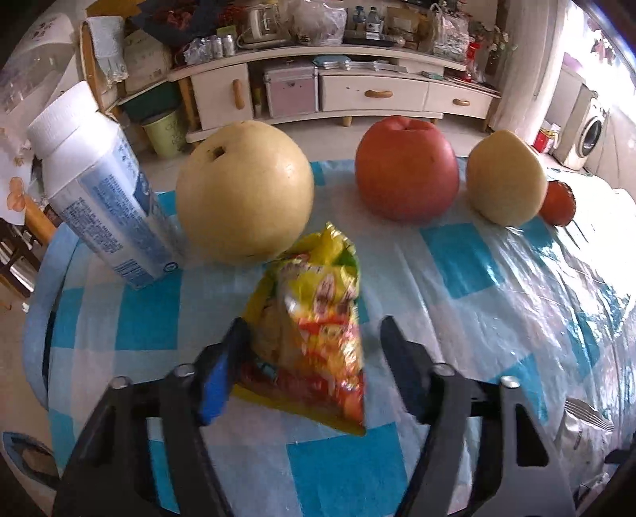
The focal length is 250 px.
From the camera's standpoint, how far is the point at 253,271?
0.481 feet

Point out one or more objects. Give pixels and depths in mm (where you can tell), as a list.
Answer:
- milk bottle (92,191)
- orange (559,203)
- low cabinet (358,92): 913 mm
- blue-checked tablecloth (469,263): 146 mm
- apple (406,167): 128 mm

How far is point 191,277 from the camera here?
0.475ft

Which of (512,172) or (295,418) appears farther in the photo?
(512,172)

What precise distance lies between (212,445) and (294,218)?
128mm

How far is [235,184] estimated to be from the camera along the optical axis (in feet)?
0.333

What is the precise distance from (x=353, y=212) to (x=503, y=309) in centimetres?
12.9

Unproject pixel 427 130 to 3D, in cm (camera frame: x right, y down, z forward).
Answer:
(7.0, -8.0, 12.4)

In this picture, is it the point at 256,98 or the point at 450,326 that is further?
the point at 256,98

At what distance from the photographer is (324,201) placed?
0.178 metres

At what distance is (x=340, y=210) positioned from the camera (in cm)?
17.2

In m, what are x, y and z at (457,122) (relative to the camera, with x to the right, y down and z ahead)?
(0.928, -0.892, 1.196)

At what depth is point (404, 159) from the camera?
12.6 cm

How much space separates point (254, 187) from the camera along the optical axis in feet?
0.342

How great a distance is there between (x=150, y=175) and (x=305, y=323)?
1269 millimetres

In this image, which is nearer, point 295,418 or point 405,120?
point 295,418

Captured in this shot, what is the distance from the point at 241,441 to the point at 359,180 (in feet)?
0.557

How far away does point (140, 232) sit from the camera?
4.40 inches
